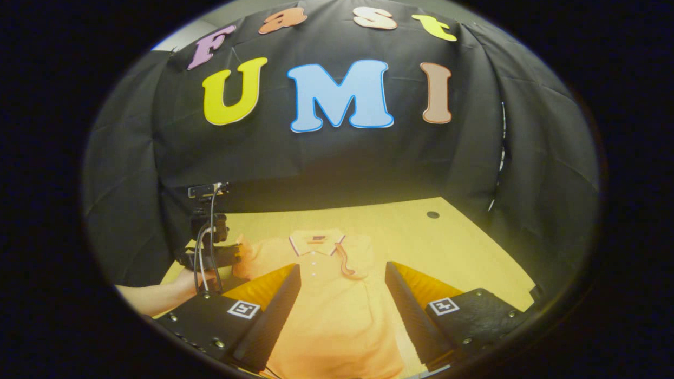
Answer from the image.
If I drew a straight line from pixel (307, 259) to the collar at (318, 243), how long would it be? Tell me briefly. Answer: It comes to 7.5 cm.
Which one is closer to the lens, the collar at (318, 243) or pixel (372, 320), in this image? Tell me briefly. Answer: The nearer one is pixel (372, 320).
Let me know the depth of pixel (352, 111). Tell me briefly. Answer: About 53.1 cm from the camera.
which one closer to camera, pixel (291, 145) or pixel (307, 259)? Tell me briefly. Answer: It's pixel (307, 259).
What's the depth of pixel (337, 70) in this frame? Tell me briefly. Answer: The camera is 46.8 cm from pixel (337, 70).
